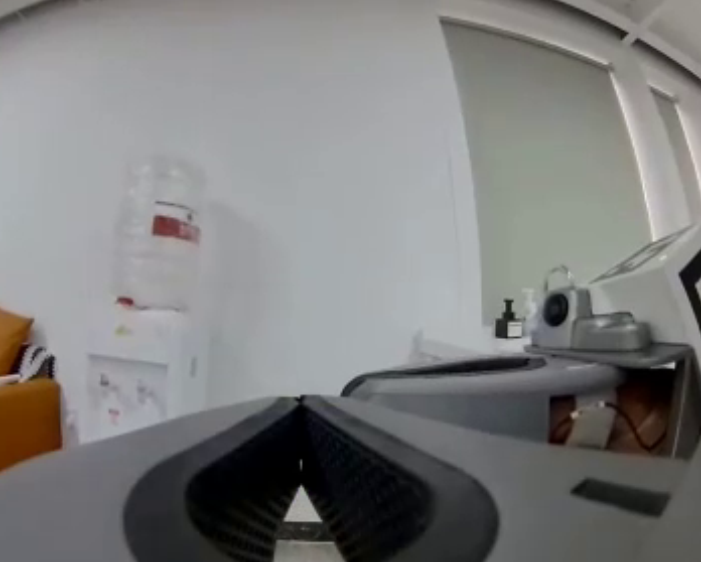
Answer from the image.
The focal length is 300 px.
1. the camera and pixel x=55, y=319 more than 70 inches apart? Answer in JSON.
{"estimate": false}
2. Can you tell how far pixel x=319, y=156 is from the camera? (in inches) Answer in JSON.
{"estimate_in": 43.8}
3. Report the depth value at pixel x=37, y=323. (in inches) Answer in JSON.
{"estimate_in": 34.7}
